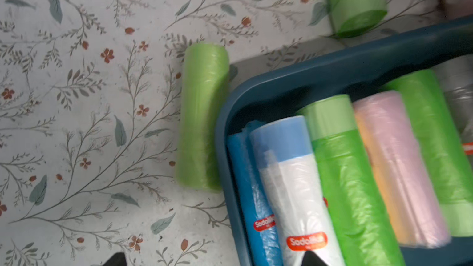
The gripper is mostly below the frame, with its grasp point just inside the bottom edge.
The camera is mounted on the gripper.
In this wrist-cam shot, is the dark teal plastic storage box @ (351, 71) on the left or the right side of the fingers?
Easy: right.
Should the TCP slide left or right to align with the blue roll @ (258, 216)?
Right!
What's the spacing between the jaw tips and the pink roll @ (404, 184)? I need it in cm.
18.6 cm from the fingertips.
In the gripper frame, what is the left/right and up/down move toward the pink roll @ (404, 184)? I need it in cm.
You'd move 16.5 cm right and 2.1 cm down.
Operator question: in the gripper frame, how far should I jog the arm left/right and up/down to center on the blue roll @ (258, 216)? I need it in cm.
Shift 4.1 cm right and 4.7 cm down.
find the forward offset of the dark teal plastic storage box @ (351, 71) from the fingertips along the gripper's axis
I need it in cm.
Roughly 14.4 cm.
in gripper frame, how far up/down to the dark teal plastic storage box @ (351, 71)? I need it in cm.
Move the gripper 5.7 cm up.
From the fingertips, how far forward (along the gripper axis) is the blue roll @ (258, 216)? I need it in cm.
Still 7.3 cm.
